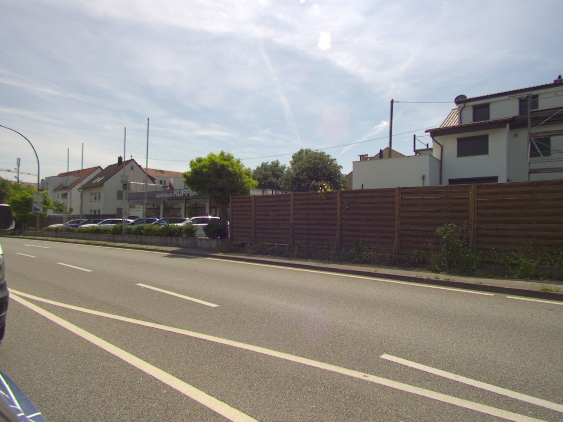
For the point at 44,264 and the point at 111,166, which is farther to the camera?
the point at 111,166

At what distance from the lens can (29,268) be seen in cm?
1103

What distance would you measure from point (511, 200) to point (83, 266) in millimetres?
12277

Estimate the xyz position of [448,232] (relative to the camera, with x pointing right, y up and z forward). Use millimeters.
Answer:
(4040, -504, 8478)

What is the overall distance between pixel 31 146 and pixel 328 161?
37.7 metres

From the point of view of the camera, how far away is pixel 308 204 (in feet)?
38.2

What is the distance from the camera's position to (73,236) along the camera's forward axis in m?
26.2

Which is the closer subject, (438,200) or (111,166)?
(438,200)

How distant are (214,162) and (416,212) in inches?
347

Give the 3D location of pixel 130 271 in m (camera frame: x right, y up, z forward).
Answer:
(-4.41, -1.72, 10.25)

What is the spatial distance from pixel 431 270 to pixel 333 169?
45214 millimetres

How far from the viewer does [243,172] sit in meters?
15.9

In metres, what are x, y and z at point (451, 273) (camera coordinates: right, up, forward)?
(3.94, -1.40, 8.09)

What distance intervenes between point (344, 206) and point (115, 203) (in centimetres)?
5599

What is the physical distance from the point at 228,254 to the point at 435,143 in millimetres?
16148

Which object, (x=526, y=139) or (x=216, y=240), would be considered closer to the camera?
(x=216, y=240)

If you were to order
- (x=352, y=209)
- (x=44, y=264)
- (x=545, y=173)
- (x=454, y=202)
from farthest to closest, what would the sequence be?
(x=545, y=173)
(x=44, y=264)
(x=352, y=209)
(x=454, y=202)

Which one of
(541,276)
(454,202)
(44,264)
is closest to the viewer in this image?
(541,276)

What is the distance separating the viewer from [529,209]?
7734mm

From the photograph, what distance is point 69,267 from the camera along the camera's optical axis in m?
11.1

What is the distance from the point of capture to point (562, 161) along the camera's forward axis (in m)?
20.1

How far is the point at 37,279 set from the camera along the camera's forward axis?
8885mm

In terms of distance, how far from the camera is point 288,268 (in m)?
9.89
